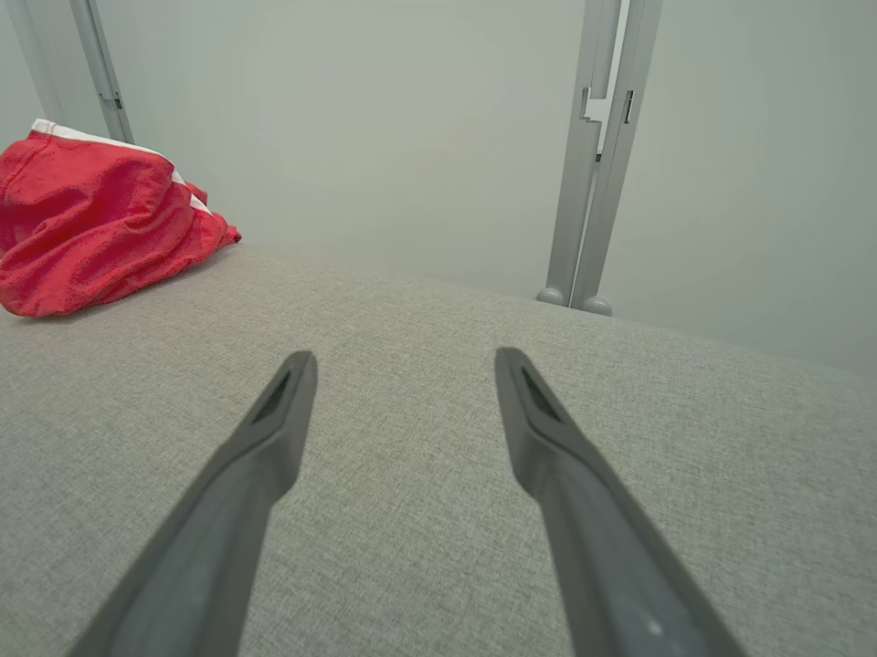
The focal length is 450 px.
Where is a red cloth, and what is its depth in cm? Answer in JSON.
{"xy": [94, 222], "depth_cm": 37.1}
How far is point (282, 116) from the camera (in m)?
0.781
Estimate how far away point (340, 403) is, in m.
0.250
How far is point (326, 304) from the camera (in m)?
0.359
